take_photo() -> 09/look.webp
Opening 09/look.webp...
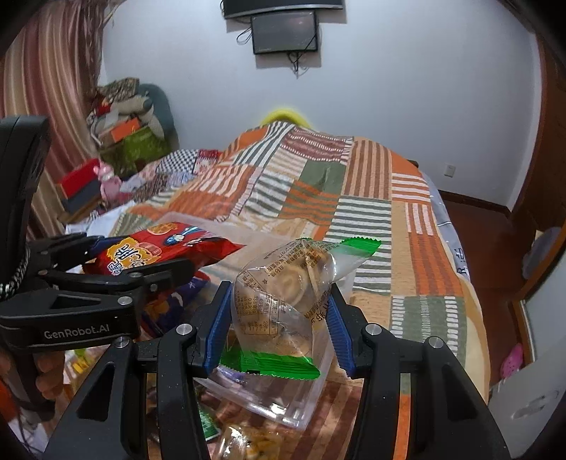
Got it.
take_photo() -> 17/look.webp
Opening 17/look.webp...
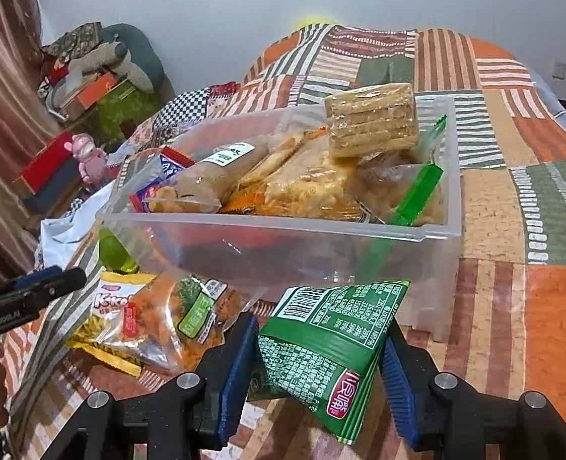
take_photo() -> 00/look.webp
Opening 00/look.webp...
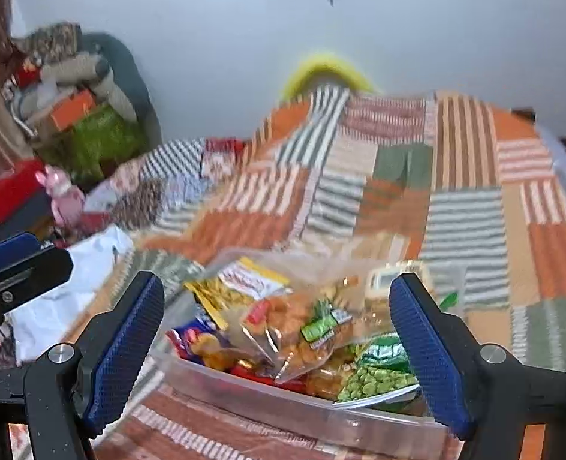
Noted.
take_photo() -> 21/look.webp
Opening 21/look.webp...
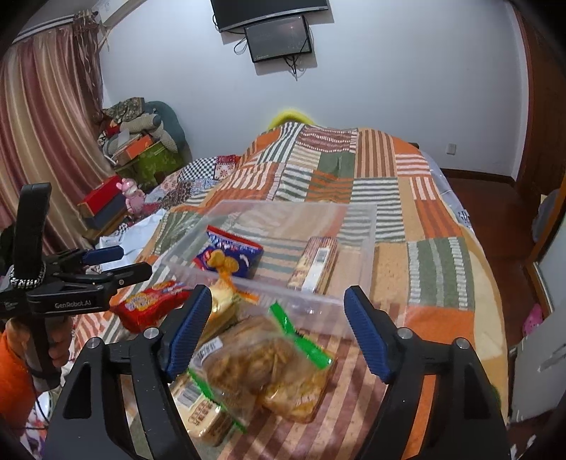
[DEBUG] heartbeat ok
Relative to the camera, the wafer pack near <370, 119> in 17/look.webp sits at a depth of 0.16 m.
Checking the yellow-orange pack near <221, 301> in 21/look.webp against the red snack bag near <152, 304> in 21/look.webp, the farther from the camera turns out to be the red snack bag.
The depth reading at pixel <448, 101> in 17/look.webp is 0.19 m.
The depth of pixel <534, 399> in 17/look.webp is 0.05 m.
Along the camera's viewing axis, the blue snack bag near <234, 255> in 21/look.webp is 0.28 m out.
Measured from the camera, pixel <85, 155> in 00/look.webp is 1.46 m away.
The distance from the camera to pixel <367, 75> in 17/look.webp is 0.51 m.
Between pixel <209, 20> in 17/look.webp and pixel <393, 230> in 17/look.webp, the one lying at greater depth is pixel <209, 20> in 17/look.webp.
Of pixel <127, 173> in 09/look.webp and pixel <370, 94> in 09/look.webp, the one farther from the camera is pixel <127, 173> in 09/look.webp.
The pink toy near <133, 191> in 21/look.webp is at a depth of 0.94 m.
